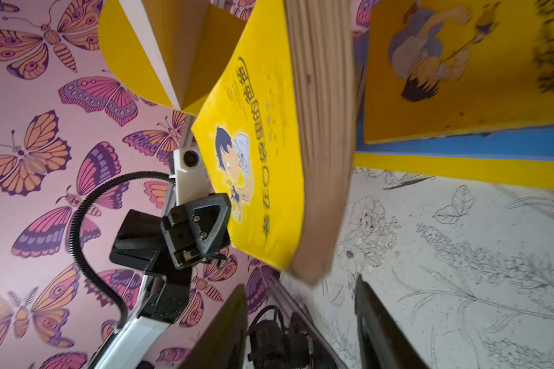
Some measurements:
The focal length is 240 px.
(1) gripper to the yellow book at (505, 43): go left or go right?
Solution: From what I can see, right.
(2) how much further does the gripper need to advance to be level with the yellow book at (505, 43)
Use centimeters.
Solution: 10.4 centimetres or so.
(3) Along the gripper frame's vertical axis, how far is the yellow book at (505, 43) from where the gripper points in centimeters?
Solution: Estimate: 8.3 centimetres up.
